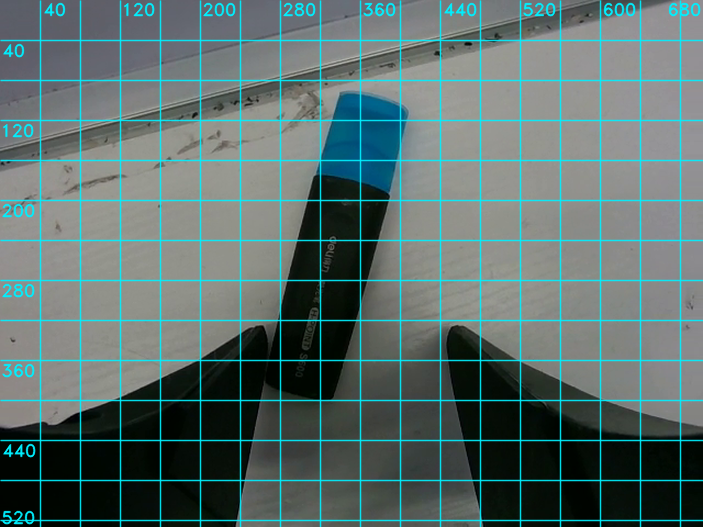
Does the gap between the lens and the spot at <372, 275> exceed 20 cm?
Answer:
nope
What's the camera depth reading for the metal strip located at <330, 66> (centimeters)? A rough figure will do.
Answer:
18
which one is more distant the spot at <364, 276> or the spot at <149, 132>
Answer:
spot at <149, 132>
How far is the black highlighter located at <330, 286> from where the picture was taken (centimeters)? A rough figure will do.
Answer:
14
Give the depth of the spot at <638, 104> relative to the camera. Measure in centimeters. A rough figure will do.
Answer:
17
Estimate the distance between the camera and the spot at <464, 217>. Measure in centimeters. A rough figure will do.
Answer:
16
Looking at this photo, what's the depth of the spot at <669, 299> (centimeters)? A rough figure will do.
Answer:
16
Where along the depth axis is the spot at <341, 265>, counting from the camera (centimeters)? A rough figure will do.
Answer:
14
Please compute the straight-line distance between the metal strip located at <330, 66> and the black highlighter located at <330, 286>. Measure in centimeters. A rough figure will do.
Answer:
9
